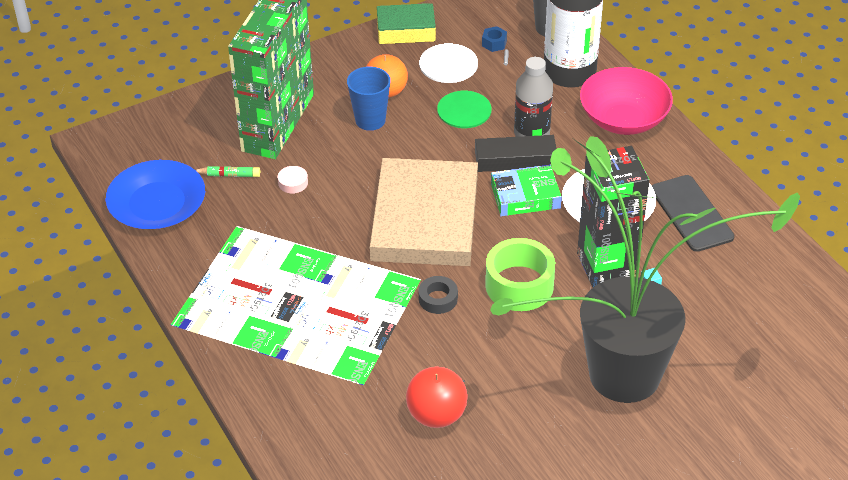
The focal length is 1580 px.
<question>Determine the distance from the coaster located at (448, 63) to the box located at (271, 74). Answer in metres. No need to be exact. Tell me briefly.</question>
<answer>Roughly 0.4 m in a straight line.</answer>
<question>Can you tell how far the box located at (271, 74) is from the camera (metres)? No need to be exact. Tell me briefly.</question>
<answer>I'd estimate 2.4 m.</answer>
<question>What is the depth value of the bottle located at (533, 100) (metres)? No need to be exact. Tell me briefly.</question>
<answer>Maybe 2.4 m.</answer>
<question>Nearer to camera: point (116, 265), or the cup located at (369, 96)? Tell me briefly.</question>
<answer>The cup located at (369, 96), by the look of it.</answer>
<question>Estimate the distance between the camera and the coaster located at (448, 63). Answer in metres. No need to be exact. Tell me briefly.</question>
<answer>The coaster located at (448, 63) sits about 2.6 m away.</answer>
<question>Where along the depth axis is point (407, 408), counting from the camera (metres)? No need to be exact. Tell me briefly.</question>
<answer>Somewhere near 2.1 m.</answer>
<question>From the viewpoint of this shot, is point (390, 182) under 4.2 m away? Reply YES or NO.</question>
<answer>YES</answer>
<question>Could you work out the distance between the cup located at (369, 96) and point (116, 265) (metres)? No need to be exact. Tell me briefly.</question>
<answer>About 1.1 m.</answer>
